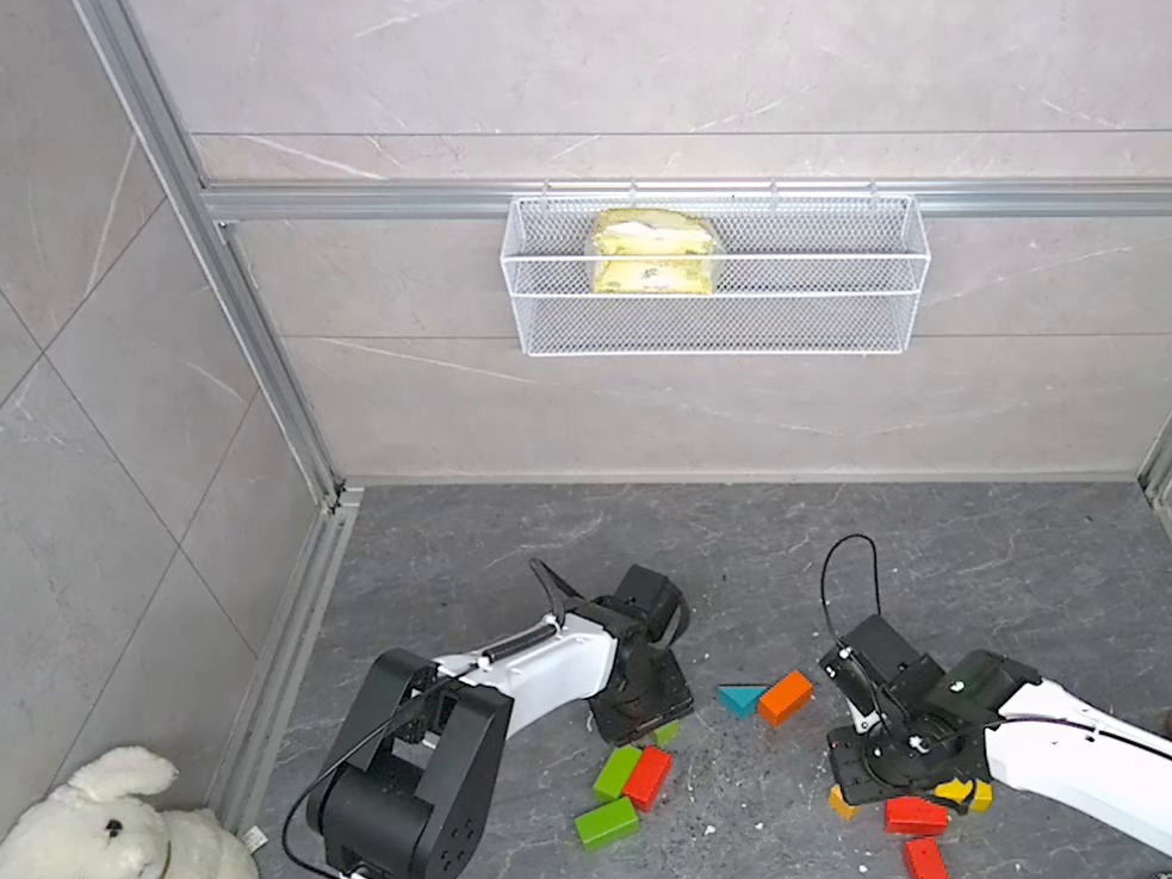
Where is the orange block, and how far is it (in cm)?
(788, 697), 98.1 cm
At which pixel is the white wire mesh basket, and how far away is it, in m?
(787, 284), 0.901 m
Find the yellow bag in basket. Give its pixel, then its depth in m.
(639, 252), 0.892 m
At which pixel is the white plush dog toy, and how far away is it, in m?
(97, 871), 0.710 m
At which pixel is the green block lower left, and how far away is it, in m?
(597, 828), 0.888 m
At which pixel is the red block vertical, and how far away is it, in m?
(930, 878), 0.868 m
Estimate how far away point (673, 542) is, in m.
1.17
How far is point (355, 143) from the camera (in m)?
0.90
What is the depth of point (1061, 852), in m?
0.90
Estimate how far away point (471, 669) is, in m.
0.58
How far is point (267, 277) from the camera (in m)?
1.02
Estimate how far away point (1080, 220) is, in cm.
97.7
